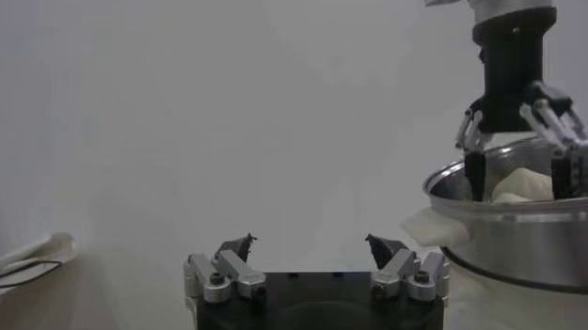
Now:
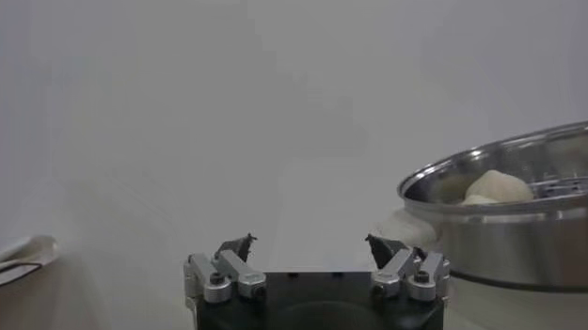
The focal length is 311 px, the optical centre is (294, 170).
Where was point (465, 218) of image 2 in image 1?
[497, 217]
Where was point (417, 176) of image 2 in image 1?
[443, 173]
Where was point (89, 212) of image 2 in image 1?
[107, 210]
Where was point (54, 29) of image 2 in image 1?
[74, 30]
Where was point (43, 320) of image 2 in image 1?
[63, 316]
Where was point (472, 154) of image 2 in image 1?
[501, 151]
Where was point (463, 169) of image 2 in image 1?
[491, 167]
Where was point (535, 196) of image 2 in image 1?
[566, 195]
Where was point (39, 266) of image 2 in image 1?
[59, 264]
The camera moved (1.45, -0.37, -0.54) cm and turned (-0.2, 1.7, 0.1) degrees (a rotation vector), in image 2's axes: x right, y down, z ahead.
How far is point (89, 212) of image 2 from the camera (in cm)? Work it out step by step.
In image 1: (107, 210)
Lens distortion: small
With the camera's turn undone = (107, 210) rotated by (0.2, -1.7, -0.1) degrees = (94, 210)
Parallax in x = 94 - 89 = 5 px, too small to triangulate
Depth ≈ 62.5 cm
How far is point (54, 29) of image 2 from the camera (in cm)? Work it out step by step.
In image 1: (74, 30)
Lens distortion: small
With the camera's turn undone = (74, 30) rotated by (0.2, -1.7, -0.1) degrees = (59, 26)
Parallax in x = 59 - 54 = 5 px, too small to triangulate
Depth ≈ 57.8 cm
